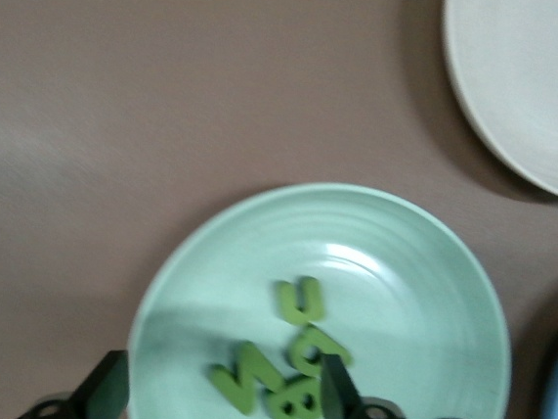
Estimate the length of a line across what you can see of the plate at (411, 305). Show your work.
True size ≈ 19.0 cm
Opposite edges: (129, 346), (496, 296)
Size in the image = √((496 - 129)² + (346 - 296)²) = 370 px
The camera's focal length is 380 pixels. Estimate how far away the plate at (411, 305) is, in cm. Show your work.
Depth = focal length × true size / size in the image = 380 × 19.0 / 370 = 19.5 cm
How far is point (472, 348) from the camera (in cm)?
20.6
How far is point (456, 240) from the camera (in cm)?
19.5
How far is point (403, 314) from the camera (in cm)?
21.5
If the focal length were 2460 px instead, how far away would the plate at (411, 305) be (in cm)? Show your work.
Depth = focal length × true size / size in the image = 2460 × 19.0 / 370 = 126.3 cm
